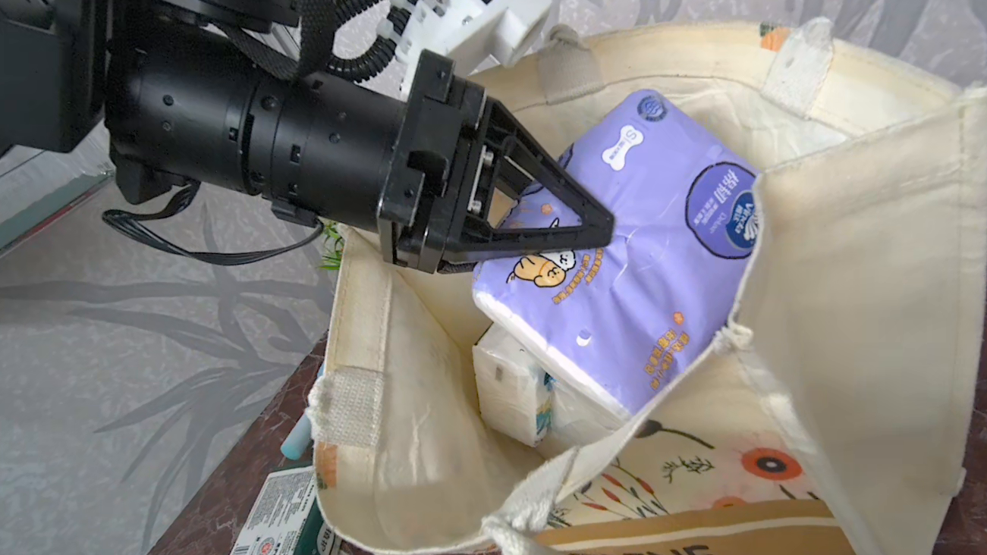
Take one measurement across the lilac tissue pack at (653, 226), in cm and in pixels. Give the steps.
Actual size ≈ 13.6 cm
Edge pixels: (544, 367), (719, 142)
Size in pixels = √((719 − 544)² + (367 − 142)²) = 285 px
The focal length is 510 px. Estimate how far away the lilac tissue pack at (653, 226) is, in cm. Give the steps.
Distance from the camera = focal length × actual size / size in pixels = 510 × 13.6 / 285 = 24.3 cm
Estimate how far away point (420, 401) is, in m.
0.301
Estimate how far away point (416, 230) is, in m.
0.211
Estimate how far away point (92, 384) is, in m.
0.634
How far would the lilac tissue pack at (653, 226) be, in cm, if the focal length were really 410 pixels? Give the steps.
Distance from the camera = focal length × actual size / size in pixels = 410 × 13.6 / 285 = 19.6 cm
